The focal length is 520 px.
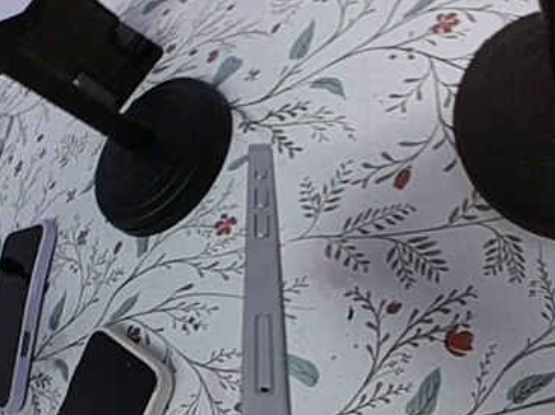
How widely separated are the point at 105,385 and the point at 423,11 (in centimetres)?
27.6

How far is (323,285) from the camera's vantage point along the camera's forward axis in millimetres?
235

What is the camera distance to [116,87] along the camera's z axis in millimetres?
397

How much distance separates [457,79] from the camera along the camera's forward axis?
0.24 m

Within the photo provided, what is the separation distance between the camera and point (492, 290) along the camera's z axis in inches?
7.54

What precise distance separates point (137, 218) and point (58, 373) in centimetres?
12.3

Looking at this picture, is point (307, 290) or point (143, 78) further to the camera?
point (143, 78)

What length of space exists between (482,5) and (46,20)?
30.5 centimetres

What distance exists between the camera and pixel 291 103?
0.29m

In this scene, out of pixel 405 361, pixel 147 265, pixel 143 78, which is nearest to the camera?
pixel 405 361

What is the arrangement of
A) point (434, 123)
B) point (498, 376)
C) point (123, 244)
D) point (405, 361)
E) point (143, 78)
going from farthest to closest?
point (143, 78) > point (123, 244) > point (434, 123) > point (405, 361) > point (498, 376)

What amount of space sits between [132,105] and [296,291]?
0.638 feet

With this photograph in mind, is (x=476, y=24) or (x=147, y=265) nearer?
(x=476, y=24)

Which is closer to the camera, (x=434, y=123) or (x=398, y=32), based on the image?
(x=434, y=123)

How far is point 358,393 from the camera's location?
20.5 cm

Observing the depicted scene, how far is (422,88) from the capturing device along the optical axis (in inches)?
9.76

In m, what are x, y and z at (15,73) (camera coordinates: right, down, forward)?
(-0.138, -0.074, 0.245)

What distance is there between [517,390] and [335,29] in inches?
8.76

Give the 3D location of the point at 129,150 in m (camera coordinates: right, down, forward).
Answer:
(-0.094, -0.037, 0.322)

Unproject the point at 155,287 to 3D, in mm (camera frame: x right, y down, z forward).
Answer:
(-72, 46, 295)

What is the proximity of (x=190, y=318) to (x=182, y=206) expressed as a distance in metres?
0.07

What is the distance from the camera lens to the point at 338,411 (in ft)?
0.68

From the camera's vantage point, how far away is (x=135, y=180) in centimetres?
31.5
